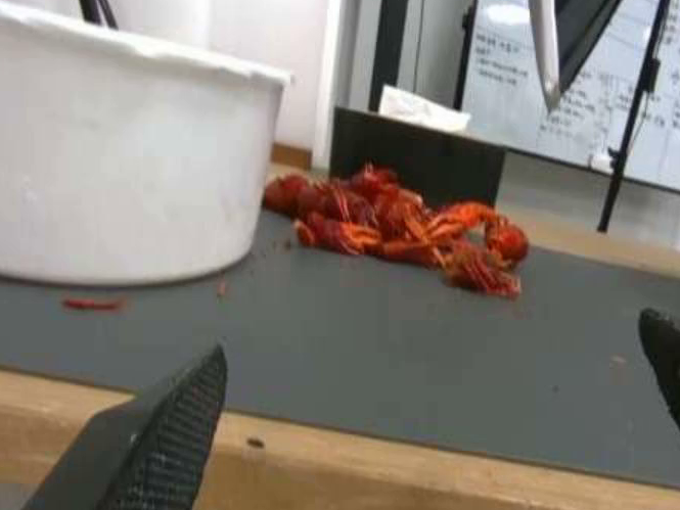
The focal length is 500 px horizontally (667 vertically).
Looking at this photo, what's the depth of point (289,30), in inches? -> 29 inches
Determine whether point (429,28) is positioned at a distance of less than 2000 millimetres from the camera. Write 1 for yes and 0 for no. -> 0
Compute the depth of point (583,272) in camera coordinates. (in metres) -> 0.49 metres
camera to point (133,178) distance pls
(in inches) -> 9 inches
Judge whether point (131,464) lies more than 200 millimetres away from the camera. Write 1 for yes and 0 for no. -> 0
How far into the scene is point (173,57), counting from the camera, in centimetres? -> 22 centimetres
